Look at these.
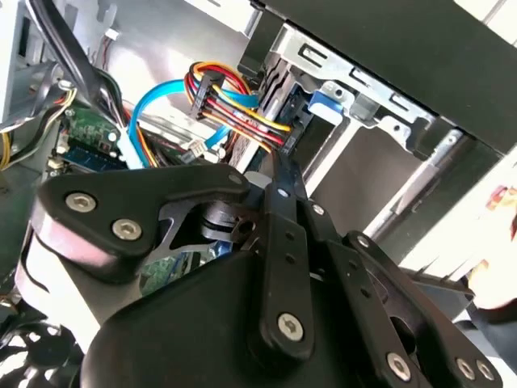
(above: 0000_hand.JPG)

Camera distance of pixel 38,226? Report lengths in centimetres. Somewhere near 6.8 cm.
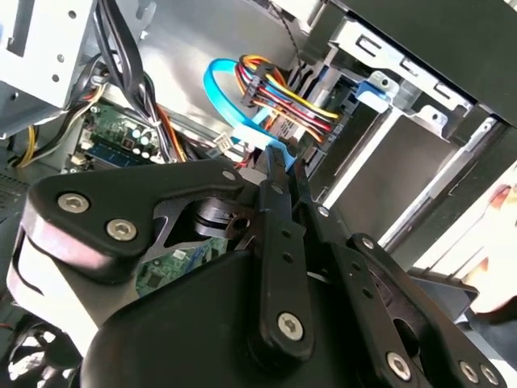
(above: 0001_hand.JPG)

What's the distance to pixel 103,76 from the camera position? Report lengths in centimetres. About 26.2 cm.
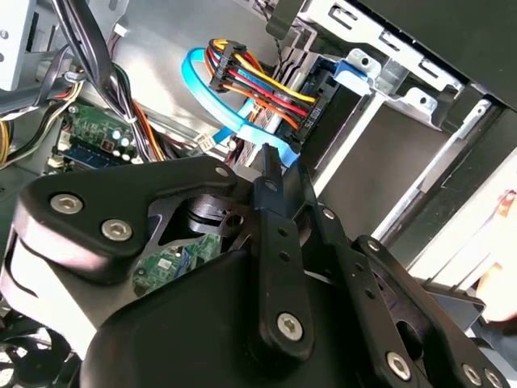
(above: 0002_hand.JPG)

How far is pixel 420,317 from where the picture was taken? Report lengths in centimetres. 9.3 cm or so.
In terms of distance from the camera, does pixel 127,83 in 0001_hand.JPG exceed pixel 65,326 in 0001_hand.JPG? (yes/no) Yes
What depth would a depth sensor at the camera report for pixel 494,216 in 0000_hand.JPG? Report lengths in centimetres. I'd say 37.0 cm.
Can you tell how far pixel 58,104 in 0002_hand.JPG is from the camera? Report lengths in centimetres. I'd estimate 27.8 cm.
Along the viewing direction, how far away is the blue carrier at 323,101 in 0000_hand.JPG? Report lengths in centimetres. Around 15.3 cm.
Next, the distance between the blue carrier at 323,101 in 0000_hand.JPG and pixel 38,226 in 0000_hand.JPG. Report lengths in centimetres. Around 12.7 cm.
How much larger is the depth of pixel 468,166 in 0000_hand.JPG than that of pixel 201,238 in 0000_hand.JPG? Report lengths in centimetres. Roughly 4.3 cm farther from the camera.
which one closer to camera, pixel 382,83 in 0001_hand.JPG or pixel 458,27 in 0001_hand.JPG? It's pixel 458,27 in 0001_hand.JPG.
